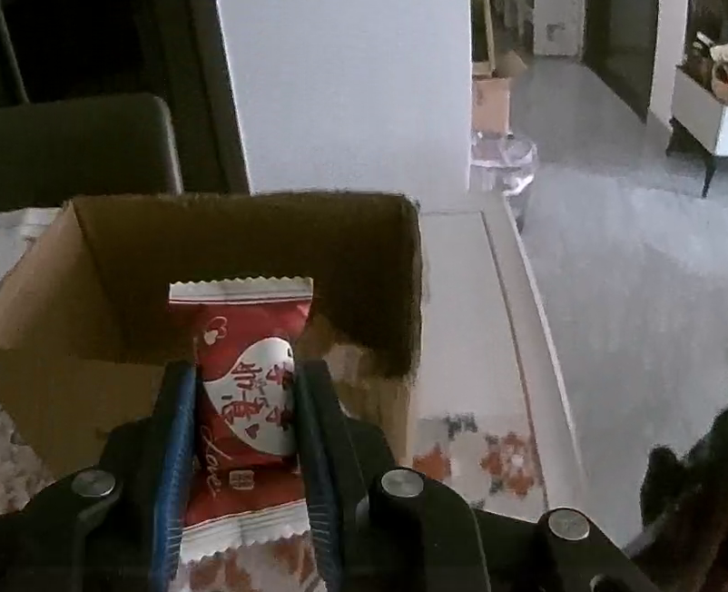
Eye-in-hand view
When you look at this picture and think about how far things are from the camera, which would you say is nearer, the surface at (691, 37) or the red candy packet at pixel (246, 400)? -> red candy packet at pixel (246, 400)
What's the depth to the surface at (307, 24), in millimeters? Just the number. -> 1196
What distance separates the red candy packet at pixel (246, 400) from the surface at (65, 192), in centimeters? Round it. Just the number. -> 68
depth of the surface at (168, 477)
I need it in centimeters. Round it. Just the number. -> 8
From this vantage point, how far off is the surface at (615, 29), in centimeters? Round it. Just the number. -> 269
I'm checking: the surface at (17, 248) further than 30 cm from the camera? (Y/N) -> Y
